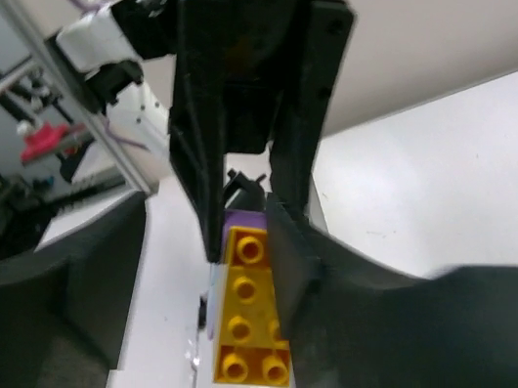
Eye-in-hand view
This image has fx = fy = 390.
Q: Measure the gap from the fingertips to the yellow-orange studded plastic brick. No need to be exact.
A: 7 centimeters
